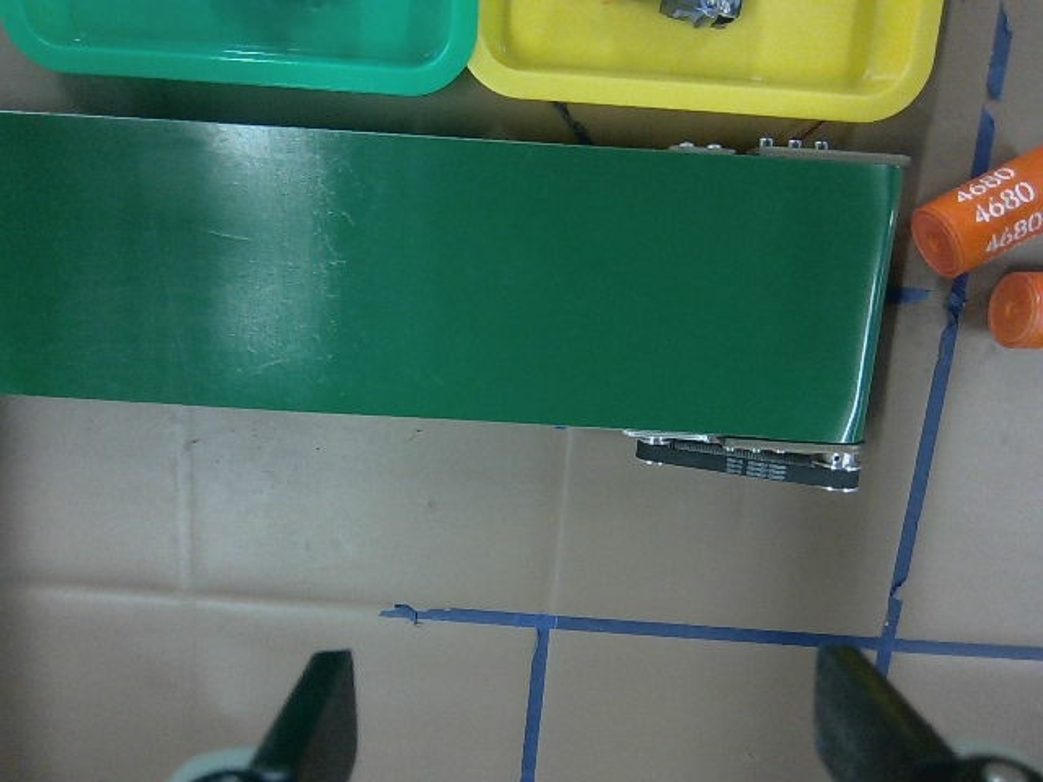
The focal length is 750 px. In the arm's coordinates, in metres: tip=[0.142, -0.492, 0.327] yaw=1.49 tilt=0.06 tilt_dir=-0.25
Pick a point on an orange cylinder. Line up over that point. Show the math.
Orange cylinder: pixel (983, 219)
Where the gripper would land: (553, 423)
Error right in the picture ≈ 0.244 m
Error up in the picture ≈ 0.110 m
Picture right, in the arm's axes = (cos(yaw), sin(yaw)) = (cos(1.49), sin(1.49)) = (0.081, 0.997)
Picture up, in the arm's axes = (-sin(yaw), cos(yaw)) = (-0.997, 0.081)
Move = error right × picture right + error up × picture up = 0.244 × (0.081, 0.997) + 0.110 × (-0.997, 0.081) = (-0.090, 0.252) m
Goal = tip + move = (0.142, -0.492) + (-0.090, 0.252) = (0.052, -0.240) m
Distance to move = √((-0.090)² + 0.252²) = 0.268 m
Lined up before the move (within 0.02 m)? 0.268 ≥ 0.02, so no
